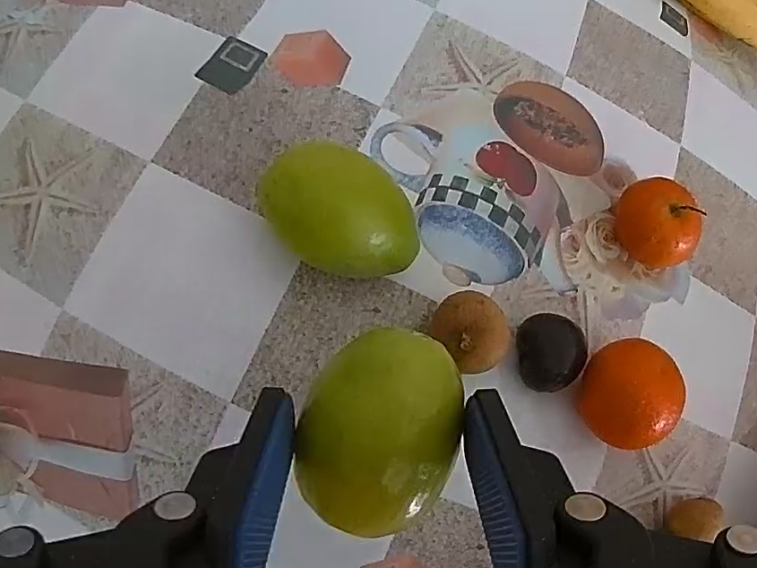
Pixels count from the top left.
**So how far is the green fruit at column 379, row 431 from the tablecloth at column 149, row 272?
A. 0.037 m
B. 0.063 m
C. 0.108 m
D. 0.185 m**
C

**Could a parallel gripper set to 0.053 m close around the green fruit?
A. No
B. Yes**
B

